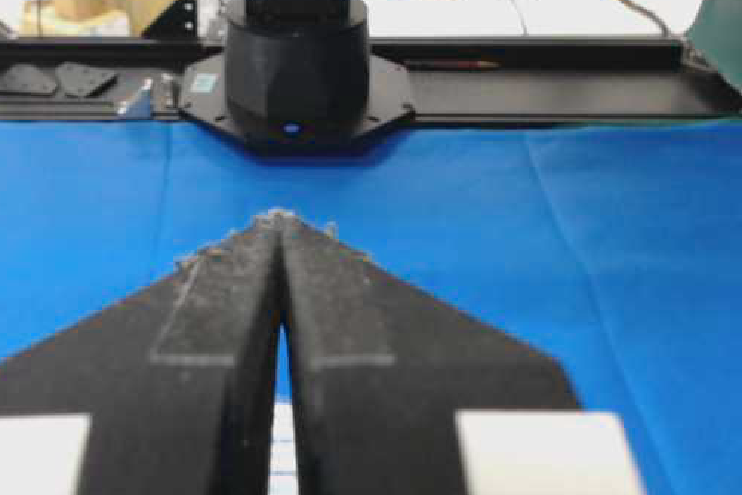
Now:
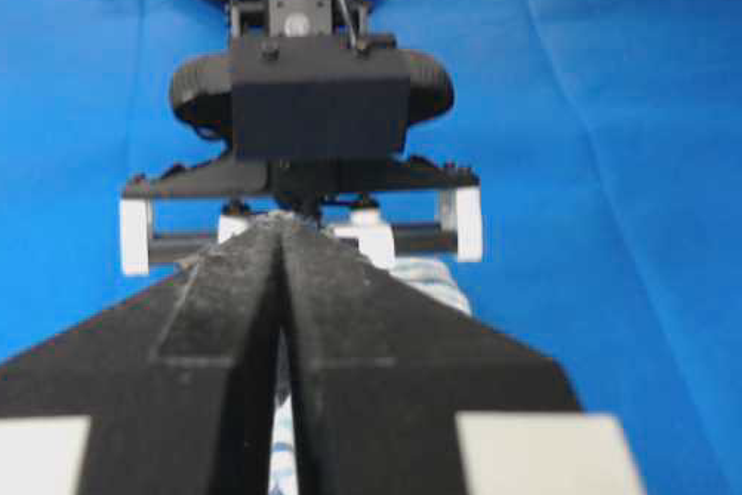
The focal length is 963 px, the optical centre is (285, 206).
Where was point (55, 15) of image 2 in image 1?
[87, 158]
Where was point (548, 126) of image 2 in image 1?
[550, 270]
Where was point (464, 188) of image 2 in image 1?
hidden
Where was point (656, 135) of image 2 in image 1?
[653, 280]
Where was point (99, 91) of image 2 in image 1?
[127, 228]
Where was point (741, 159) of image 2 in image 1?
[735, 304]
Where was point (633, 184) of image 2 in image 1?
[631, 326]
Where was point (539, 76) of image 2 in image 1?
[542, 223]
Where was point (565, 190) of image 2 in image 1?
[566, 330]
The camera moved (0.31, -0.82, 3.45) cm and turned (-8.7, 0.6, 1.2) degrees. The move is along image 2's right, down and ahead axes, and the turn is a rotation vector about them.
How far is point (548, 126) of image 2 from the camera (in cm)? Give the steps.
In image 1: (550, 270)
Lens distortion: small
Corrected for the turn = (550, 270) rotated by (8.7, -0.6, -1.2) degrees = (539, 118)
Disparity in x = 539 - 548 = -9 px, too small to triangulate
Depth ≈ 62.0 cm
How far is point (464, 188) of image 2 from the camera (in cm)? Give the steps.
In image 1: hidden, so can't triangulate
Depth ≈ 38.5 cm
